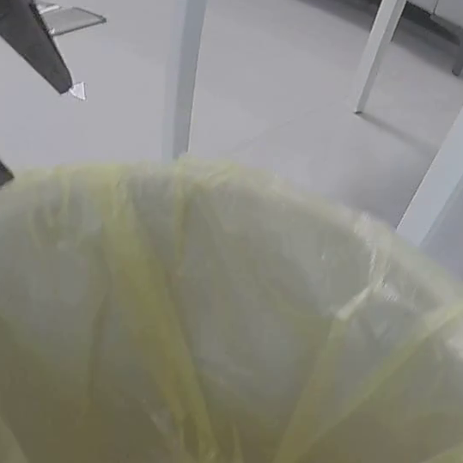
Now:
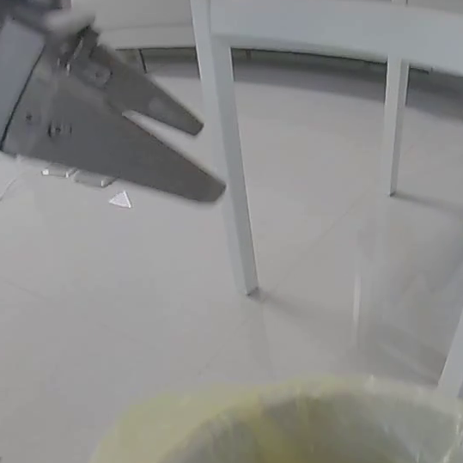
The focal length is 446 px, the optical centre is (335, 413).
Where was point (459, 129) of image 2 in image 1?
[443, 79]
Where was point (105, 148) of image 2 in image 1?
moved
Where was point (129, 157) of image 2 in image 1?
moved
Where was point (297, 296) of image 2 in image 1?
hidden
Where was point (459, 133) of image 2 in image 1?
[444, 83]
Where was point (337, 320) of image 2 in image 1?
hidden
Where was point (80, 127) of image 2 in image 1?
moved
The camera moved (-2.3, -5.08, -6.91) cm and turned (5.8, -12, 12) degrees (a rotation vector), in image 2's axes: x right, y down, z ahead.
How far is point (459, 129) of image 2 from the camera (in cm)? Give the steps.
In image 1: (443, 79)
Lens distortion: too large to triangulate
Depth by eye ~ 103.6 cm
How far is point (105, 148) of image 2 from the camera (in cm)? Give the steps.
In image 1: it moved, so can't triangulate
Depth by eye ~ 12.1 cm
